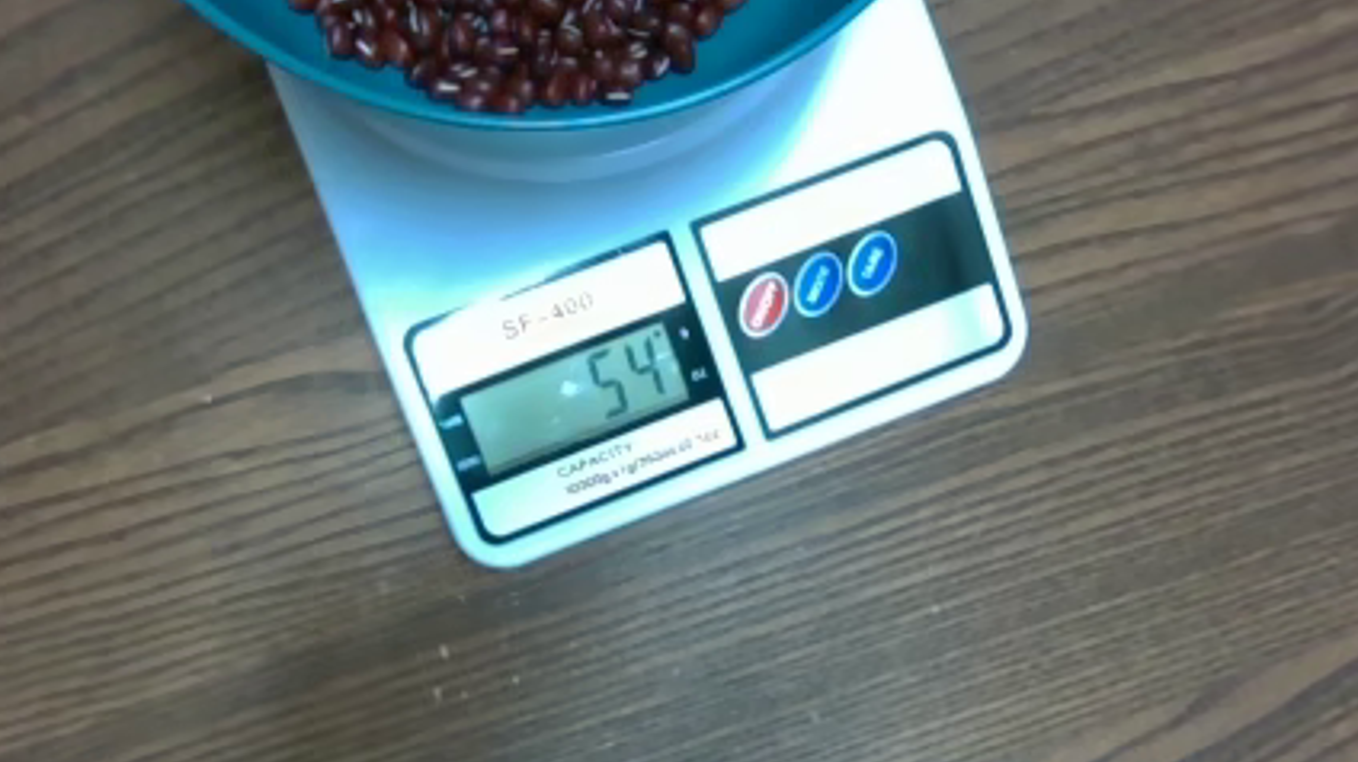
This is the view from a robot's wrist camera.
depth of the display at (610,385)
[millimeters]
Its depth is about 250 mm.
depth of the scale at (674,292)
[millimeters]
Its depth is about 248 mm.
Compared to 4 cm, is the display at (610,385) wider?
Nope.
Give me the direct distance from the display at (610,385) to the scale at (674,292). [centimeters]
They're about 2.7 cm apart.
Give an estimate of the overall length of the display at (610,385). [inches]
It's about 2.0 in long.
